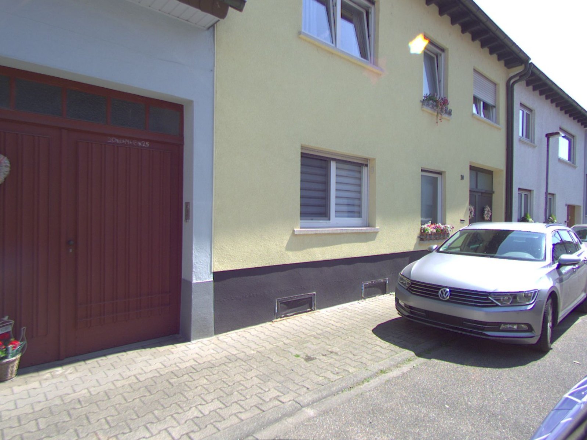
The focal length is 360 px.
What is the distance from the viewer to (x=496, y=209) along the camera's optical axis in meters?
11.5

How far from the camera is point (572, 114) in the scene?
1643cm

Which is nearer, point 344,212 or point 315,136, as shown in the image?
point 315,136

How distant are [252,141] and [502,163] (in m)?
9.17

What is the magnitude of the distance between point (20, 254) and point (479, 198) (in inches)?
429

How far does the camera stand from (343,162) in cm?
666

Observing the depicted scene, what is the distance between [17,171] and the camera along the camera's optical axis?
342cm

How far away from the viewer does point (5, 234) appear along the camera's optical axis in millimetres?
3386

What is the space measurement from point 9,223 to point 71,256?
626 mm

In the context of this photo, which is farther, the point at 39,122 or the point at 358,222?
the point at 358,222

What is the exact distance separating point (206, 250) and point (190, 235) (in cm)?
27

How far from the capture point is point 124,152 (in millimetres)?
4087

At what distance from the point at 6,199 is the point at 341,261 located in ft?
15.2

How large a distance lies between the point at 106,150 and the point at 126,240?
987 mm

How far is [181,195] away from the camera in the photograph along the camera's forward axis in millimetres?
4564

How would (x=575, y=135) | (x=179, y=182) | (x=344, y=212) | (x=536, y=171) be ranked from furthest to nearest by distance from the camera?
(x=575, y=135)
(x=536, y=171)
(x=344, y=212)
(x=179, y=182)

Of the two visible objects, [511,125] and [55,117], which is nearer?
[55,117]

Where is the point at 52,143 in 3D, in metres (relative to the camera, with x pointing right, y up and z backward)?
(-2.42, 0.74, -3.58)

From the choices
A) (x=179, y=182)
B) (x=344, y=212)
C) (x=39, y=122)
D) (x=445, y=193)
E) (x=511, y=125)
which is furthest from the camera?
(x=511, y=125)

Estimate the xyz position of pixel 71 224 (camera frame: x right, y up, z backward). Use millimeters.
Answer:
(-2334, -46, -3765)

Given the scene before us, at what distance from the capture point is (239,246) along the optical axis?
15.9 feet

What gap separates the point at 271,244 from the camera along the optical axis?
520cm

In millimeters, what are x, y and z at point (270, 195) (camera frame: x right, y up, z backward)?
(-336, 333, -5166)
